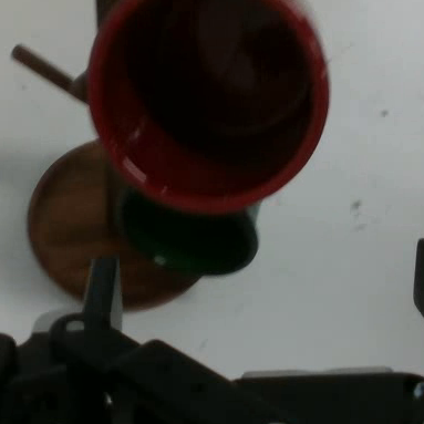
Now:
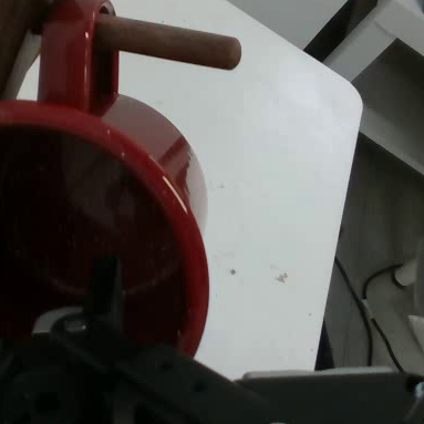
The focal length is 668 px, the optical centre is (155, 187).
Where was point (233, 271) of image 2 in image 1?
[384, 112]
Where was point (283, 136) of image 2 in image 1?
out of view
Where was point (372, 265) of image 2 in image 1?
out of view
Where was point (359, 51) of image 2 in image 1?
out of view
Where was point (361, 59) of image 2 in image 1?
out of view
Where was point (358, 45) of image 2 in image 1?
out of view
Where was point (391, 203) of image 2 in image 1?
out of view
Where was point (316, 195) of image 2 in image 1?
out of view
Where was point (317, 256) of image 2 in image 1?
out of view
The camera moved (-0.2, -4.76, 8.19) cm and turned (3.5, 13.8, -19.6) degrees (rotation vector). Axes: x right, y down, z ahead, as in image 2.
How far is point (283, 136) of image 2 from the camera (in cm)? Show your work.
Same point in image 1: out of view, so can't triangulate
Depth ≈ 63.6 cm
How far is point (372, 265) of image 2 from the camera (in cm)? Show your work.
Same point in image 1: out of view, so can't triangulate
Depth ≈ 142.0 cm
